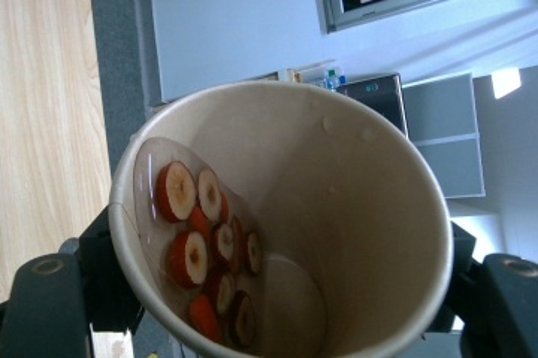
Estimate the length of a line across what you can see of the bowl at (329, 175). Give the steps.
Real size ~ 7.3 cm
Edges: (109, 218), (447, 218)
Size in pixels = 447 - 109 = 338 px
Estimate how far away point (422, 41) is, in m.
1.285
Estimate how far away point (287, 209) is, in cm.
13.3
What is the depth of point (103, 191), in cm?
47.7
